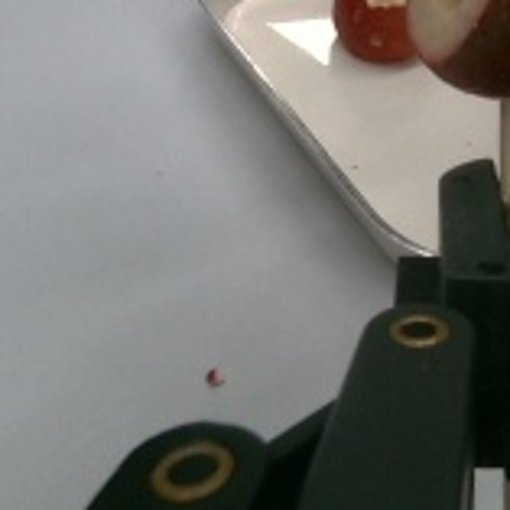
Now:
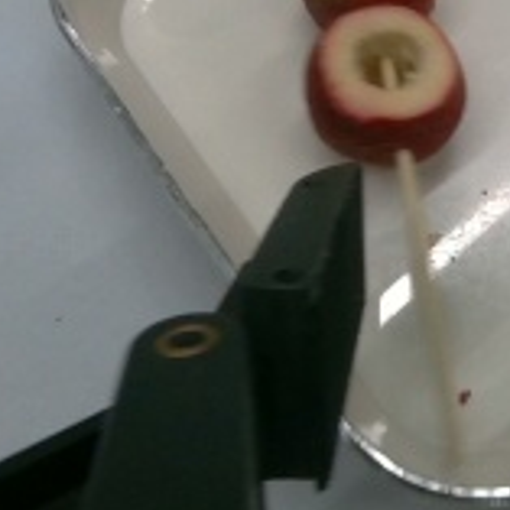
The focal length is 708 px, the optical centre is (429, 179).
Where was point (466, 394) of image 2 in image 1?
hidden
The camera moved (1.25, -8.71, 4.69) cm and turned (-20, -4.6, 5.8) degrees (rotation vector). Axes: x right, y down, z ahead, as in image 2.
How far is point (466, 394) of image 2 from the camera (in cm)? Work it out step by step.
In image 1: hidden, so can't triangulate
Estimated depth: about 12.8 cm
